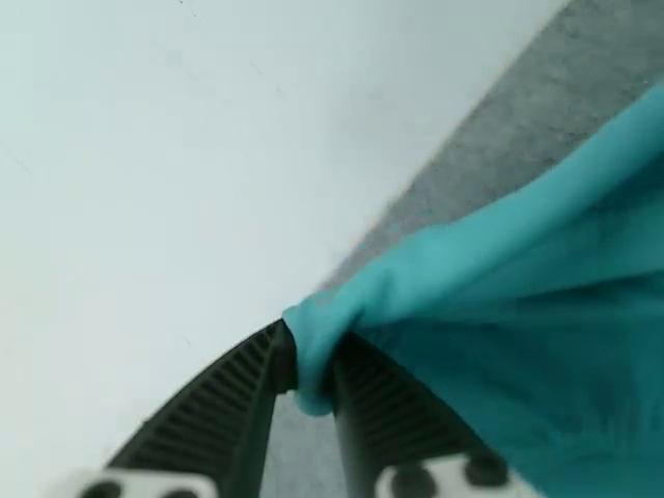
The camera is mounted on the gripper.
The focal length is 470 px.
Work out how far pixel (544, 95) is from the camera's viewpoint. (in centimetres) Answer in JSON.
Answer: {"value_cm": 28.1}
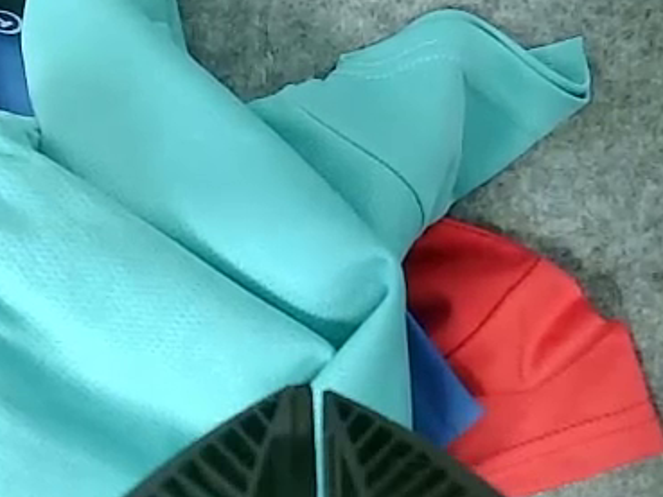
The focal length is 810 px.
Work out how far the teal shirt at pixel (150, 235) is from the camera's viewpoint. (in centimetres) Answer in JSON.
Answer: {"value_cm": 16.7}
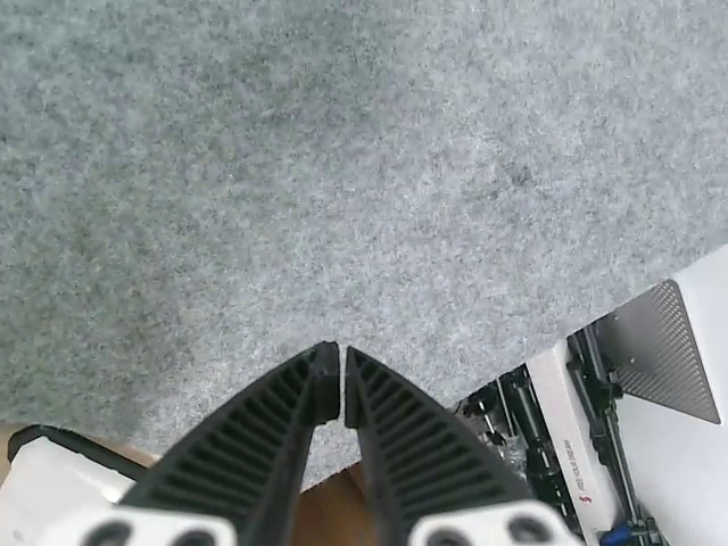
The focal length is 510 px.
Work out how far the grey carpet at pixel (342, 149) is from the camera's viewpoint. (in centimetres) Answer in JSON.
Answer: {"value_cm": 24.6}
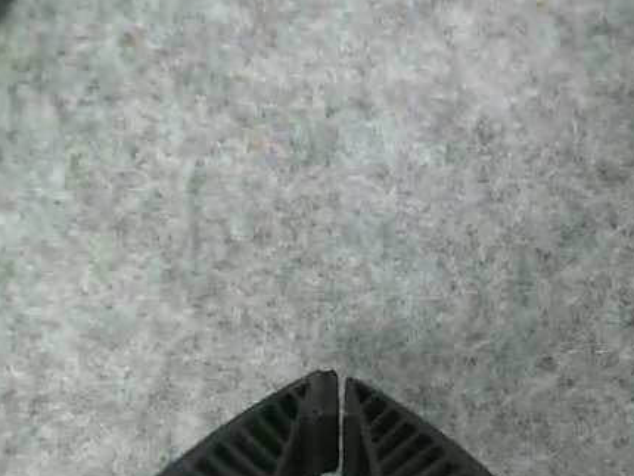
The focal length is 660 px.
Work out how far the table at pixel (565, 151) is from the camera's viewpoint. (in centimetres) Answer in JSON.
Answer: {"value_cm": 14.0}
